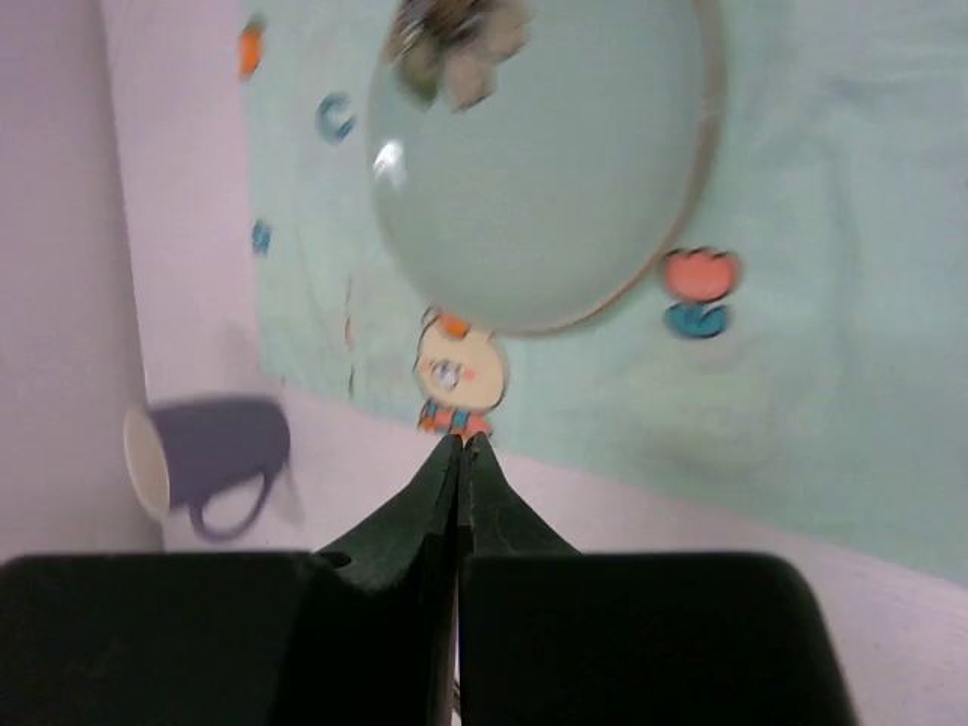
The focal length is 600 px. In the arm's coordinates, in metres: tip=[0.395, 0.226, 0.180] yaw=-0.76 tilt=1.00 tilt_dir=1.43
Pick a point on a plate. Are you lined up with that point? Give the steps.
Plate: at (533, 203)
Where the gripper would land, going straight down: (699, 381)
Offset right in the image: about -0.082 m
Offset up in the image: about 0.082 m
Image right, in the arm's axes = (cos(yaw), sin(yaw)) = (cos(-0.76), sin(-0.76)) = (0.725, -0.689)
Image up, in the arm's axes = (-sin(yaw), cos(yaw)) = (0.689, 0.725)
Move = offset right * image right + offset up * image up = -0.082 * (0.725, -0.689) + 0.082 * (0.689, 0.725) = (-0.003, 0.116) m
New position = tip + move = (0.395, 0.226) + (-0.003, 0.116) = (0.392, 0.342) m
Distance to move = sqrt((-0.003)^2 + 0.116^2) = 0.116 m
Lined up (within 0.02 m)? 0.116 >= 0.02, so no
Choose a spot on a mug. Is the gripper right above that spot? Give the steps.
Mug: at (189, 449)
Where the gripper would land, going straight down: (699, 381)
Offset right in the image: about -0.331 m
Offset up in the image: about -0.068 m
Image right, in the arm's axes = (cos(yaw), sin(yaw)) = (cos(-0.76), sin(-0.76)) = (0.725, -0.689)
Image up, in the arm's axes = (-sin(yaw), cos(yaw)) = (0.689, 0.725)
Move = offset right * image right + offset up * image up = -0.331 * (0.725, -0.689) + (-0.068) * (0.689, 0.725) = (-0.287, 0.179) m
New position = tip + move = (0.395, 0.226) + (-0.287, 0.179) = (0.108, 0.405) m
Distance to move = sqrt((-0.287)^2 + 0.179^2) = 0.338 m
Lined up (within 0.02 m)? 0.338 >= 0.02, so no
